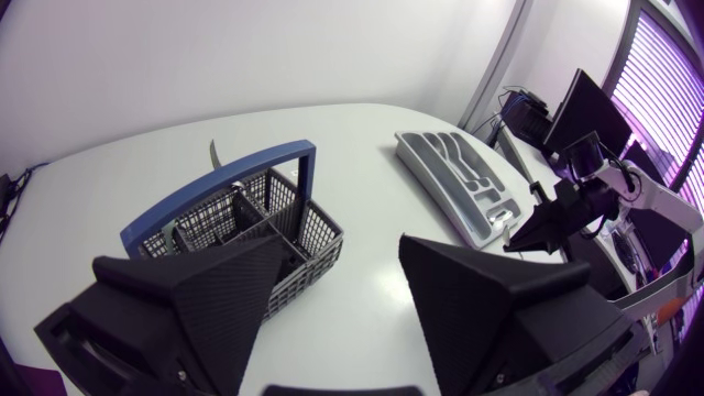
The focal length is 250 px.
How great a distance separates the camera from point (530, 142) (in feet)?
3.665

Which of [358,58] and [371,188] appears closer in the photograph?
[371,188]

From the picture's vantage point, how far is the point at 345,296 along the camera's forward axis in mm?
354

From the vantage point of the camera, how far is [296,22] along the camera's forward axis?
1.789 ft

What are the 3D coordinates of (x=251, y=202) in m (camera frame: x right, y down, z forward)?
(-0.115, 0.030, 0.303)

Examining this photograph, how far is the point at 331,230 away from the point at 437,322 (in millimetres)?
247

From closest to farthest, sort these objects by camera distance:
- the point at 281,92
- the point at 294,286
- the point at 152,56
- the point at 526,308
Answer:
the point at 526,308, the point at 294,286, the point at 152,56, the point at 281,92

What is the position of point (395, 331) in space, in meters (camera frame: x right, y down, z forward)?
(0.082, 0.233, 0.324)

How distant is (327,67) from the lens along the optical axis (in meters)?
0.699

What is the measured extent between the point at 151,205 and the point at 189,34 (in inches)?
15.03

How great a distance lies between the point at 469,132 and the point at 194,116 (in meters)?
1.009

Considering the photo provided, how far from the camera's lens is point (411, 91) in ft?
3.207

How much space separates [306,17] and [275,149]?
50.8 centimetres

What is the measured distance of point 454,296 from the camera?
0.061m

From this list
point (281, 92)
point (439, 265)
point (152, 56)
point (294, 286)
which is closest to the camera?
point (439, 265)

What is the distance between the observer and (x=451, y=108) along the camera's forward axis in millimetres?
1224

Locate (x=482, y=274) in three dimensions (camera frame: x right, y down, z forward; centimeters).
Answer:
(3.4, 2.3, 5.1)

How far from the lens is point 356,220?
0.468 metres

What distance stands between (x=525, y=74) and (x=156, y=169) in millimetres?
2331

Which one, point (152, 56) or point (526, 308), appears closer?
point (526, 308)

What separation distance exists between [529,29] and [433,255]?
6.494ft

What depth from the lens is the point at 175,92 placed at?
19.54 inches
